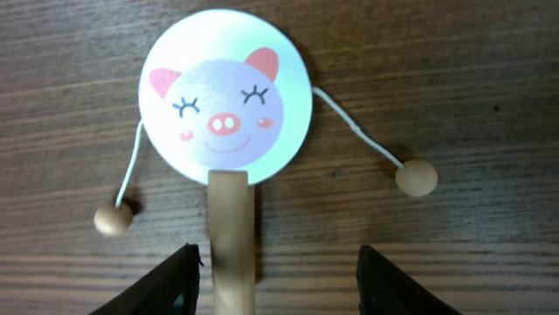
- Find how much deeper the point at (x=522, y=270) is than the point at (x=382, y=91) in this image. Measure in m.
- 0.021 m
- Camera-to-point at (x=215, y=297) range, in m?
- 0.096 m
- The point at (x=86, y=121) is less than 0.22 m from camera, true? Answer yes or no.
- Yes
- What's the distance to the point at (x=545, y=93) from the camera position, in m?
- 0.085 m
